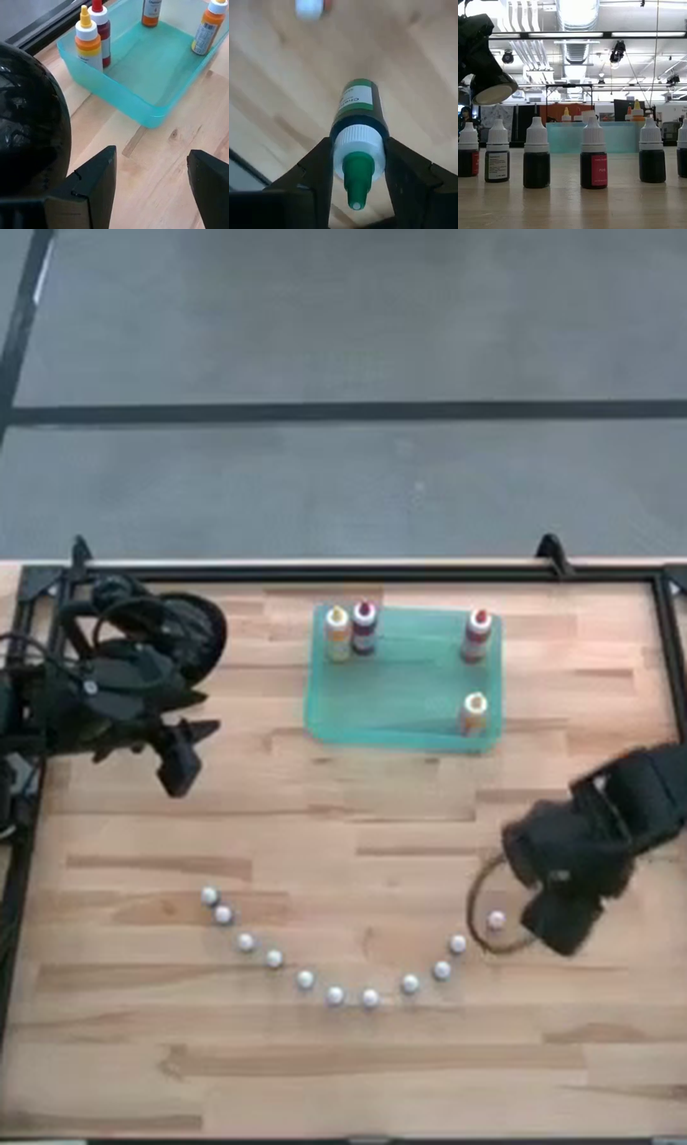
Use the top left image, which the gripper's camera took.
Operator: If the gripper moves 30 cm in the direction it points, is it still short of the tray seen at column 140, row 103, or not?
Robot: nope
